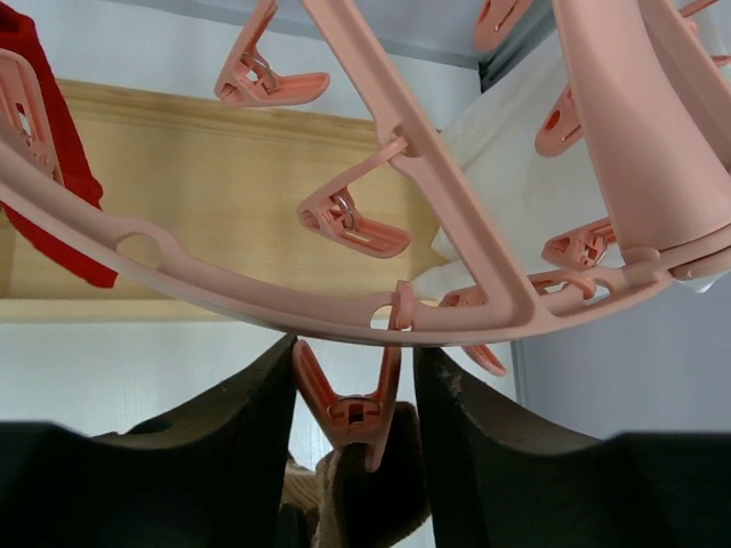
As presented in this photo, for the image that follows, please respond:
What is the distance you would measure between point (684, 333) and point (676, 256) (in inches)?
15.04

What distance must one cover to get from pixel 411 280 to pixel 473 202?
1.506 ft

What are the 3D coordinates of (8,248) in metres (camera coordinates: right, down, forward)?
(-0.350, -0.029, 0.434)

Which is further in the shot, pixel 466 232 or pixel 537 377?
pixel 537 377

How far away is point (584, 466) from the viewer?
0.107ft

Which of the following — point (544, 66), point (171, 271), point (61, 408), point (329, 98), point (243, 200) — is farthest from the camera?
point (329, 98)

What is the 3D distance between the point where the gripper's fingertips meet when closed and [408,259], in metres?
0.429

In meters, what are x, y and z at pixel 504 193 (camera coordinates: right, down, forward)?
(0.148, -0.090, 0.476)

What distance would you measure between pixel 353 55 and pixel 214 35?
546 millimetres

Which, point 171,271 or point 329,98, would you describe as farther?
point 329,98

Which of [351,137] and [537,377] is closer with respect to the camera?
[351,137]

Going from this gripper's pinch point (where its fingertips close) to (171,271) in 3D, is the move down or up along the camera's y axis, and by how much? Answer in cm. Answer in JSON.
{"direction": "up", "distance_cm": 2.2}

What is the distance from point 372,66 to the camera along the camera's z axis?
10.7 cm

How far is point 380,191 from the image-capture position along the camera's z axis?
1.902 feet

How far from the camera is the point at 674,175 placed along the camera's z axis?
120 millimetres

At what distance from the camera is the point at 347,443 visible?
12.6cm

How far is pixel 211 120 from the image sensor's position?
19.60 inches

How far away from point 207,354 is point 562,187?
0.390 metres

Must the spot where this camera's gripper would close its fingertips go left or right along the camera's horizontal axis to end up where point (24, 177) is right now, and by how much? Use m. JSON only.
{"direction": "left", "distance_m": 0.076}

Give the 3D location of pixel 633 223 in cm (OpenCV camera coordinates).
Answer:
(7.9, -1.6, 13.0)

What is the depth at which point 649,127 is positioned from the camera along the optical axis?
0.391ft

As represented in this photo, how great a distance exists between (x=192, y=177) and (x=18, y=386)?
0.268 meters

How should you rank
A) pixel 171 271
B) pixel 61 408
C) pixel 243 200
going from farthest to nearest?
pixel 243 200, pixel 61 408, pixel 171 271

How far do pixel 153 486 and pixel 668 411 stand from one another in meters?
0.532

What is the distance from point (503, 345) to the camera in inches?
23.67

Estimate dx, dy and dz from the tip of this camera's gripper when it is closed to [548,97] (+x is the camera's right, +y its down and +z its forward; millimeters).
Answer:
(167, -180, 245)

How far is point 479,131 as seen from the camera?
0.491m
